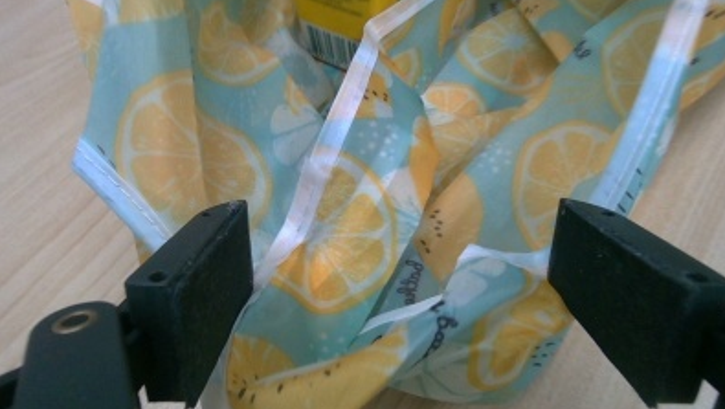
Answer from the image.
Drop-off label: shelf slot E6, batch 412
> How much distance separates the camera from the carton seen at (345, 2)? Round it. Say it as you would aloud.
Fifteen centimetres
> what depth is the spot at pixel (474, 30) at
Round it. Say it as you would aloud.
Eighteen centimetres
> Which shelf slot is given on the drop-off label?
Slot E6
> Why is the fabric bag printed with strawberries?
The bag is actually printed with orange or lemon slices, not strawberries.
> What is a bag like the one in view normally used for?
Carrying shopping or other items
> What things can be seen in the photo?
A fruit-patterned bag, part of a yellow package with a barcode, a light wooden surface and two black gripper fingers.
> Is the spot at pixel (116, 318) nearer the camera than the spot at pixel (61, 11) is? Answer yes or no.
Yes
> What's the depth to the spot at pixel (674, 320)? Round it. Say it as you would aloud.
Six centimetres
